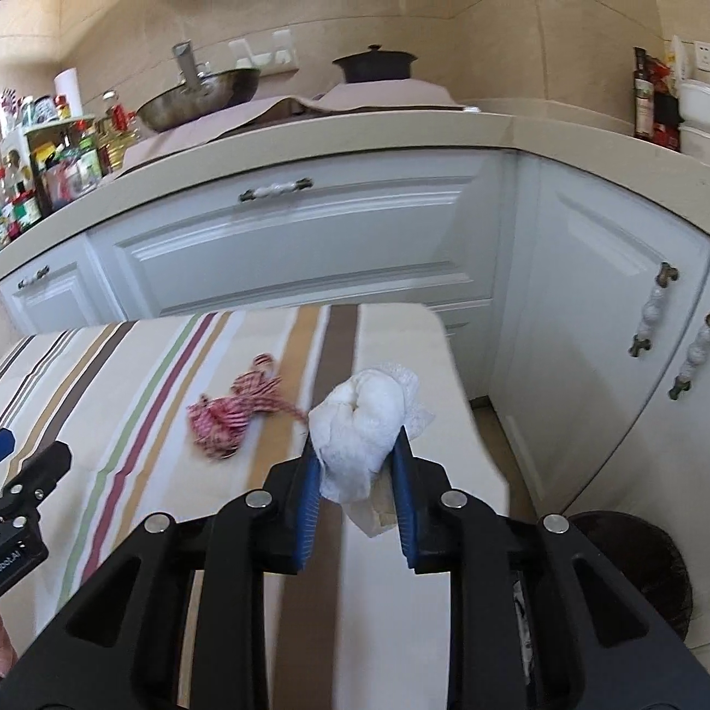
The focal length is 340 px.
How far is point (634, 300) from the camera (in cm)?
29.9
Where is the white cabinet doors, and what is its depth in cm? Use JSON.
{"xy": [604, 305], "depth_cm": 36.0}
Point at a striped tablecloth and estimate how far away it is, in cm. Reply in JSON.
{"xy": [102, 392], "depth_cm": 26.2}
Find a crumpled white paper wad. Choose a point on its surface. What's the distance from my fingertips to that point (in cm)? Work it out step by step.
Where the fingertips would meet: pixel (361, 445), depth ≈ 12.9 cm
Crumpled white paper wad: pixel (367, 418), depth ≈ 10.9 cm
Forward = object depth - fingertip depth = 10.9 - 12.9 = -2.0 cm
Right of the fingertips ≈ 0.2 cm
Down from the fingertips ≈ -1.5 cm
Straight-line distance = sqrt(forward^2 + right^2 + down^2) = sqrt((-2.0)^2 + 0.2^2 + (-1.5)^2) = 2.5 cm
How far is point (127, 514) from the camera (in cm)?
16.5
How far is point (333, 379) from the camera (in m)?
0.248
